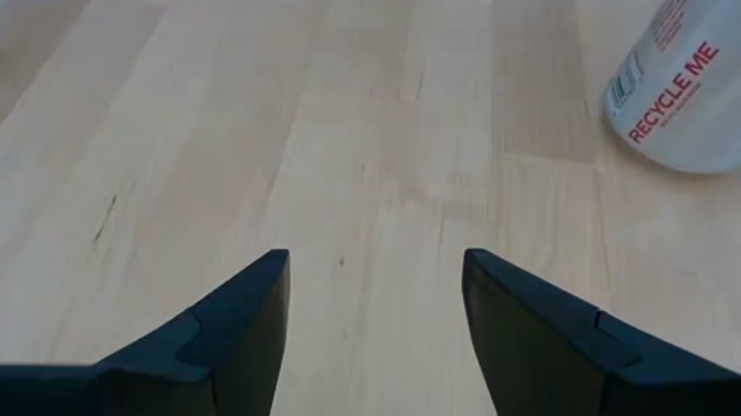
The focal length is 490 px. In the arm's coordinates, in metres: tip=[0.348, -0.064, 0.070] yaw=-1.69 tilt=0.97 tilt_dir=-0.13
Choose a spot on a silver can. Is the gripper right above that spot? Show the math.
Silver can: pixel (732, 51)
Going straight down, the gripper lands at: (354, 364)
Offset right in the image: about 0.127 m
Offset up in the image: about 0.084 m
Image right, in the arm's axes = (cos(yaw), sin(yaw)) = (cos(-1.69), sin(-1.69)) = (-0.119, -0.993)
Image up, in the arm's axes = (-sin(yaw), cos(yaw)) = (0.993, -0.119)
Move = offset right * image right + offset up * image up = 0.127 * (-0.119, -0.993) + 0.084 * (0.993, -0.119) = (0.068, -0.136) m
Target = tip + move = (0.348, -0.064) + (0.068, -0.136) = (0.416, -0.200) m
Length of the move = sqrt(0.068^2 + (-0.136)^2) = 0.152 m
Lined up (within 0.02 m)? 0.152 >= 0.02, so no
